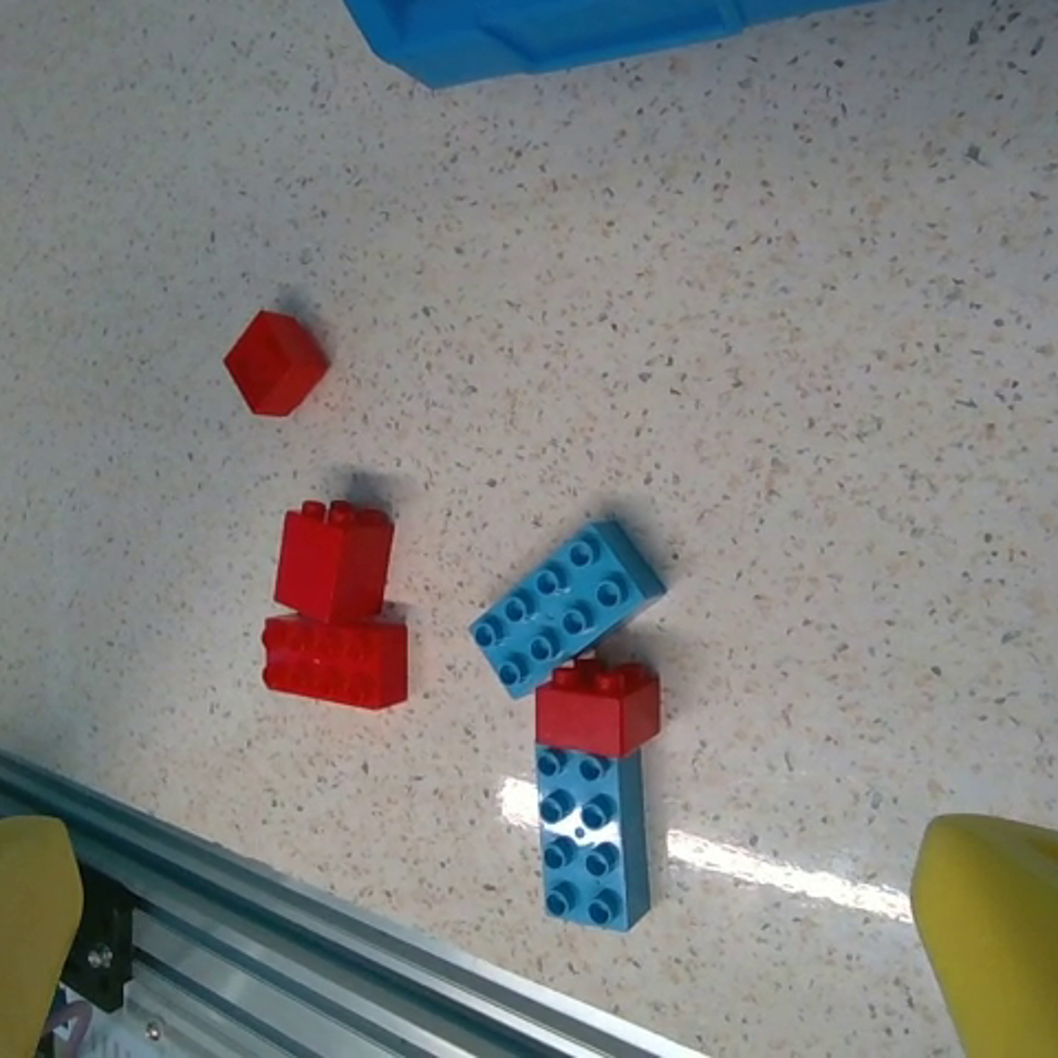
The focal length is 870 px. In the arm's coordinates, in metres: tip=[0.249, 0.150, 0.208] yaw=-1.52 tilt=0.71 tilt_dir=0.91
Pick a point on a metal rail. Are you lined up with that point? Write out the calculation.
Metal rail: pixel (212, 904)
Spot straight below the gripper: (853, 639)
Error right in the image ≈ -0.305 m
Error up in the image ≈ -0.157 m
Image right, in the arm's axes = (cos(yaw), sin(yaw)) = (cos(-1.52), sin(-1.52)) = (0.051, -0.999)
Image up, in the arm's axes = (-sin(yaw), cos(yaw)) = (0.999, 0.051)
Move = error right · image right + error up · image up = -0.305 · (0.051, -0.999) + (-0.157) · (0.999, 0.051) = (-0.172, 0.297) m
Goal = tip + move = (0.249, 0.150) + (-0.172, 0.297) = (0.077, 0.447) m
Length of the move = √((-0.172)² + 0.297²) = 0.343 m
Lined up (within 0.02 m)? 0.343 ≥ 0.02, so no
